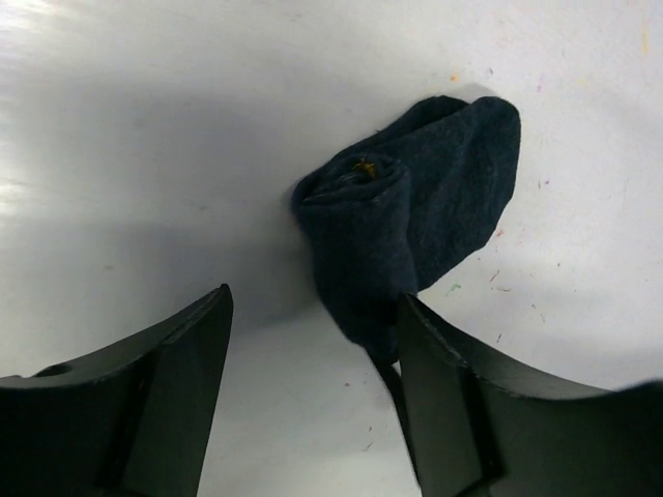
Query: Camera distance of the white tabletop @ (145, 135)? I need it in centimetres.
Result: Roughly 13 cm
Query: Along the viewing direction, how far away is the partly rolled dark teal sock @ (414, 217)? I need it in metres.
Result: Roughly 0.17 m
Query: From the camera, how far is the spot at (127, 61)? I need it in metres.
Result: Roughly 0.12 m
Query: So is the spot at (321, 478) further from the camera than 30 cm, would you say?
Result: No
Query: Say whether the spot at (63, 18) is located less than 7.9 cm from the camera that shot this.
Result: No
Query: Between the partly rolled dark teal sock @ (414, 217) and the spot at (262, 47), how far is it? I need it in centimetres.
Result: Roughly 9 cm
